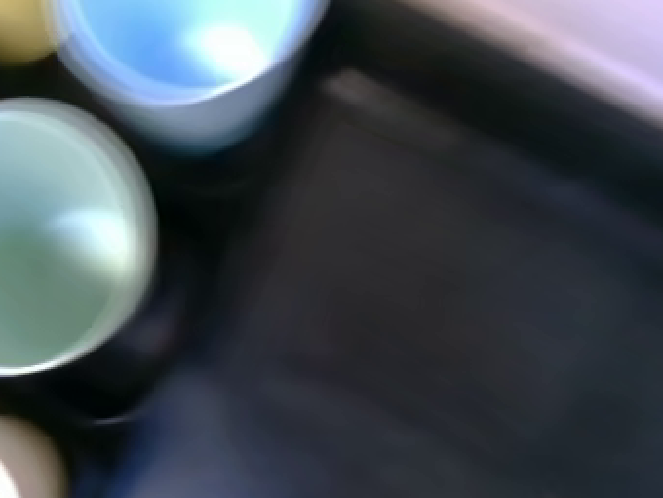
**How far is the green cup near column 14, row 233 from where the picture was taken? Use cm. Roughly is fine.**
22

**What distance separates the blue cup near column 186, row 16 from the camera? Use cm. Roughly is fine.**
23

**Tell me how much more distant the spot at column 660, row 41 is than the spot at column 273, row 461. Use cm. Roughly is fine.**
5

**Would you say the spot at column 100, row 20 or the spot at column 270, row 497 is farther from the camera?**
spot at column 270, row 497

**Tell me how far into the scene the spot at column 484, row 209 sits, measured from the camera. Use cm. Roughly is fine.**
28

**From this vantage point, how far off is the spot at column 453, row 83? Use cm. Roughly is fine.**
27

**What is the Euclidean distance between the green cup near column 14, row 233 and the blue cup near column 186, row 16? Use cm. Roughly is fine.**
10

